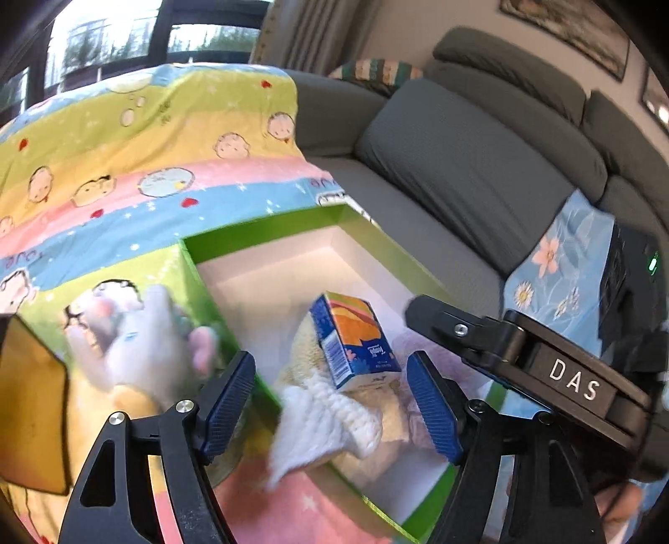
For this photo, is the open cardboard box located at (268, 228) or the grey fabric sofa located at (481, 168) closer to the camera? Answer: The open cardboard box.
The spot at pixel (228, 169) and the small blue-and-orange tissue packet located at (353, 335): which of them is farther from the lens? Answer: The spot at pixel (228, 169).
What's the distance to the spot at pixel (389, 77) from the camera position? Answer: 66.3 centimetres.
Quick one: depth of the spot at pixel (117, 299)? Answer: 19.6 centimetres.
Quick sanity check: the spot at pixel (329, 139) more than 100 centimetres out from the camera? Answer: Nope.
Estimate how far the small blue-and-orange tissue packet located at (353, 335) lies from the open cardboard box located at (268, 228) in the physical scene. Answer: 13.8 centimetres.
